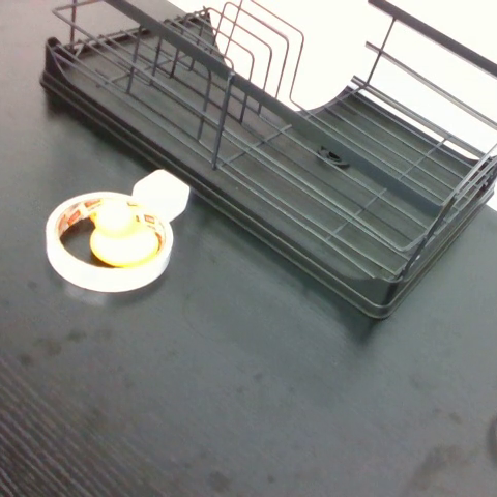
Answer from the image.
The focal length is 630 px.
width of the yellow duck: 55 millimeters
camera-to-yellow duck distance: 502 millimeters
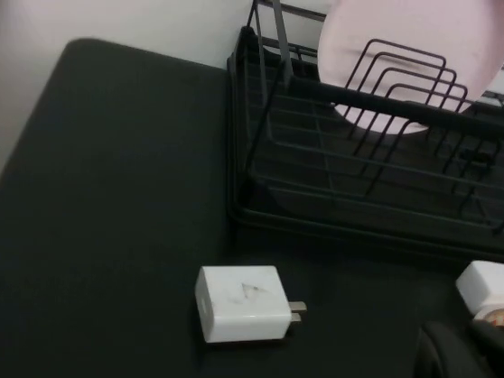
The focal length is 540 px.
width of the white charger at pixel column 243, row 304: 50 millimeters
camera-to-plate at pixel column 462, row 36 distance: 584 millimeters
